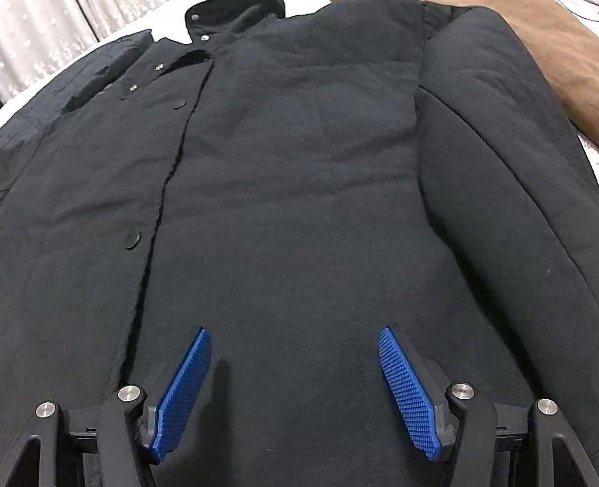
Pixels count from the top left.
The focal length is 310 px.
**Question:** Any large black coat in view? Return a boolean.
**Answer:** True

